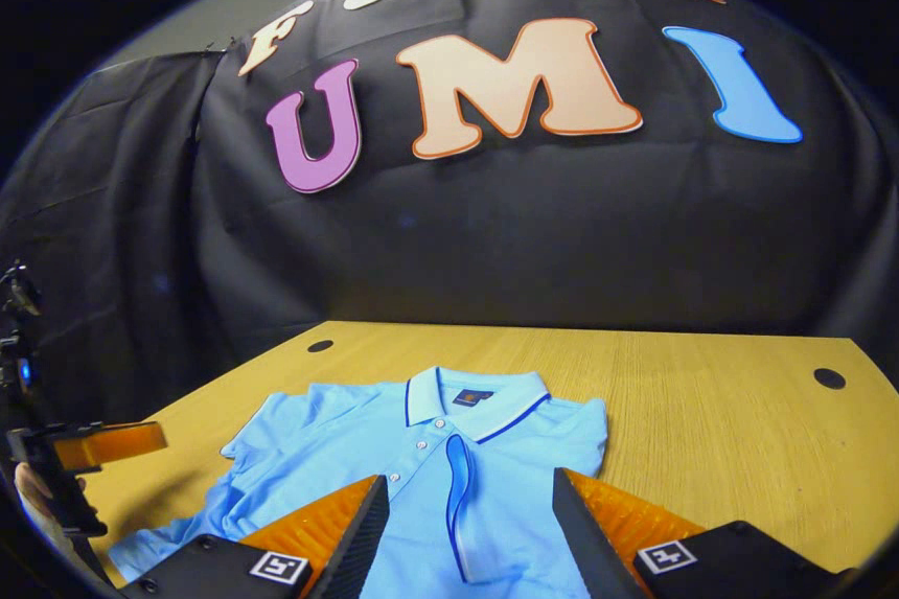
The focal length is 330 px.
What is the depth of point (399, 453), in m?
0.303
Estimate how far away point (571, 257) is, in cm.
48.8
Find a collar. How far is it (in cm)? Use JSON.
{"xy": [516, 389], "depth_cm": 37.4}
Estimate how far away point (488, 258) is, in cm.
54.0
